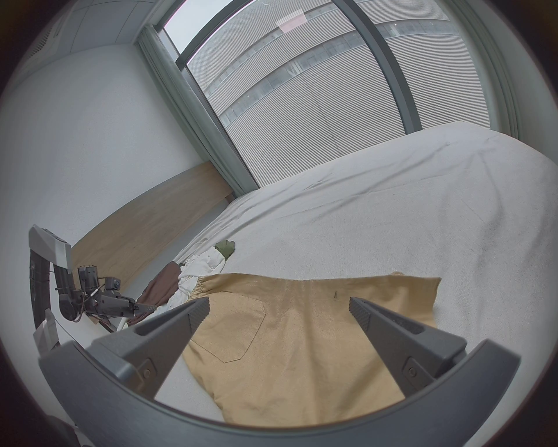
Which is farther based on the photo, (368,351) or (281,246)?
(281,246)

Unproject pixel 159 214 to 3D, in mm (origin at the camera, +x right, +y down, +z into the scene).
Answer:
(-824, -68, 880)

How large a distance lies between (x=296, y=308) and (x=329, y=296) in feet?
0.204

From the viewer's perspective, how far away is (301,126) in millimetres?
1010

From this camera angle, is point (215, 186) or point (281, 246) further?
point (215, 186)

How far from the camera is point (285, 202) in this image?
2.154ft

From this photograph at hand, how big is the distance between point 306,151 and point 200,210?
97.0cm

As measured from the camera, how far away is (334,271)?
25.1 centimetres

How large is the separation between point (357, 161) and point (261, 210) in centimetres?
54.3

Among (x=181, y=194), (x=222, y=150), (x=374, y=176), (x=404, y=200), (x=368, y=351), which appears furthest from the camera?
(x=222, y=150)

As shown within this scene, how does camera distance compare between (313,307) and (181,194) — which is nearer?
(313,307)

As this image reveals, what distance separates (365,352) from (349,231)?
0.785 ft

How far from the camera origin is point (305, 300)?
213 millimetres

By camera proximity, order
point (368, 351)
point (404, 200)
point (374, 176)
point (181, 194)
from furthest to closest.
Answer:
1. point (181, 194)
2. point (374, 176)
3. point (404, 200)
4. point (368, 351)

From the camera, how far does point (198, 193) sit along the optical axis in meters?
1.167

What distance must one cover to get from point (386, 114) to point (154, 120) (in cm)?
186.4

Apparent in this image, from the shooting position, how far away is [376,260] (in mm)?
219

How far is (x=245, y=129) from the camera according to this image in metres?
1.160

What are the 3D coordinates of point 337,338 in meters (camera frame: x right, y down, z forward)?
(0.069, 0.133, 0.143)

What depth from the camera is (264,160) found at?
1273mm

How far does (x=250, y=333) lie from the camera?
0.216 metres

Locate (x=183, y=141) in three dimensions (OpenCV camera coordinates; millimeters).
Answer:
(-904, -785, 1177)

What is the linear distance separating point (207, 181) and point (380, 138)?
1.448m
